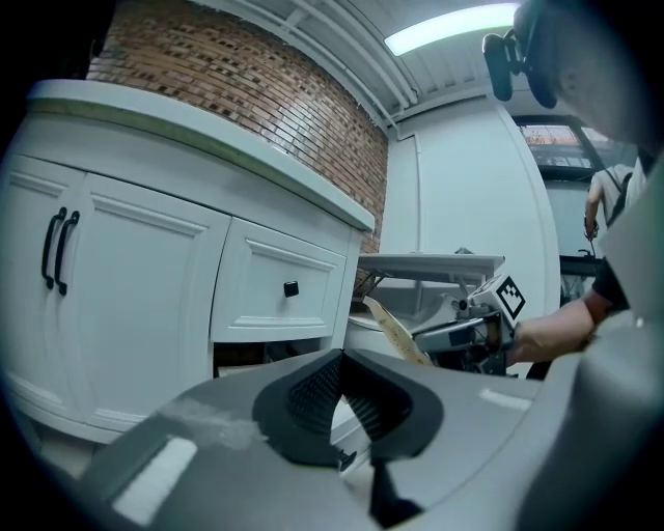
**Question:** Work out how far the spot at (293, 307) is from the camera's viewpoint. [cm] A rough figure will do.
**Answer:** 33 cm.

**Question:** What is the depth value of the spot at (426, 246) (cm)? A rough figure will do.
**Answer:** 106 cm.

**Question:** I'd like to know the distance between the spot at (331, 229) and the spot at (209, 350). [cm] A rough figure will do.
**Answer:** 37 cm.

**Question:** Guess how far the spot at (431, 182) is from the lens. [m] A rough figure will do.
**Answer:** 1.09 m.

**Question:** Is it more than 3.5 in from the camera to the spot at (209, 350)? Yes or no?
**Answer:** Yes.

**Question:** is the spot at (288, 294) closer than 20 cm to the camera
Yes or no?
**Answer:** No.

